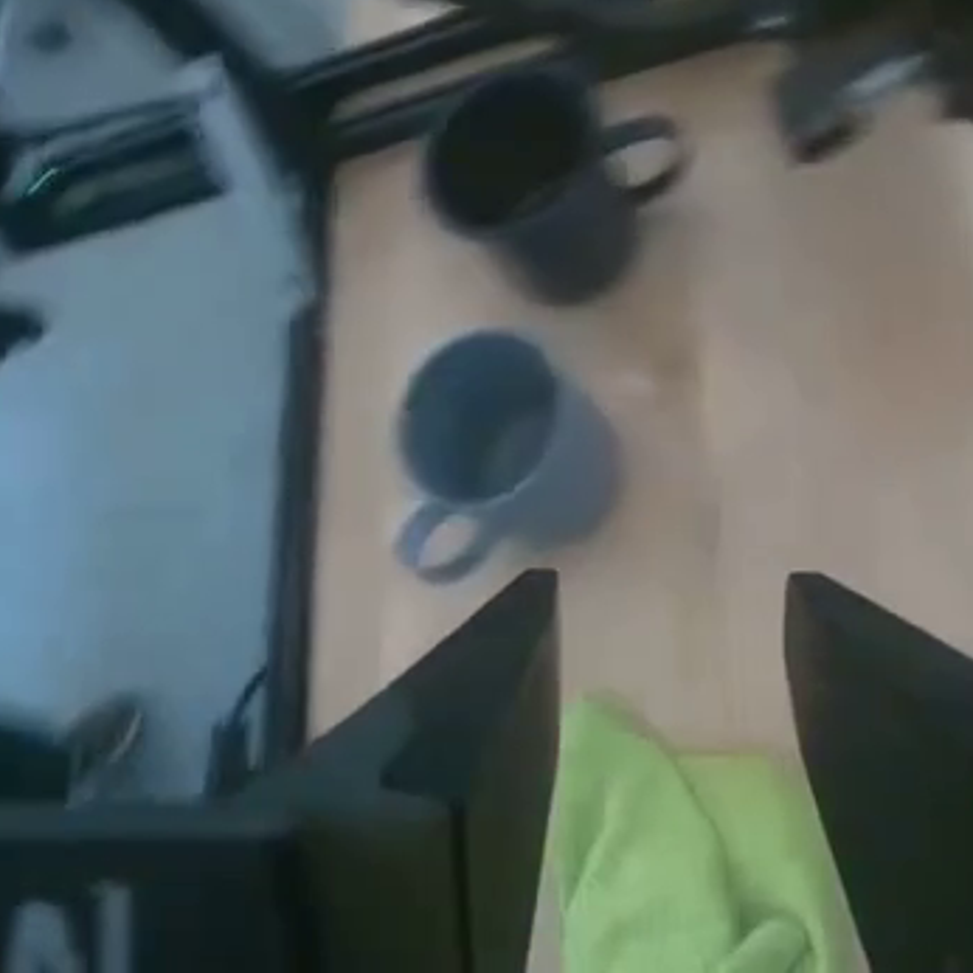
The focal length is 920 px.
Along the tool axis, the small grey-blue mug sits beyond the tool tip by 15 inches.
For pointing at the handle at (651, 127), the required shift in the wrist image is up.
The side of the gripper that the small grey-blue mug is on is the left.
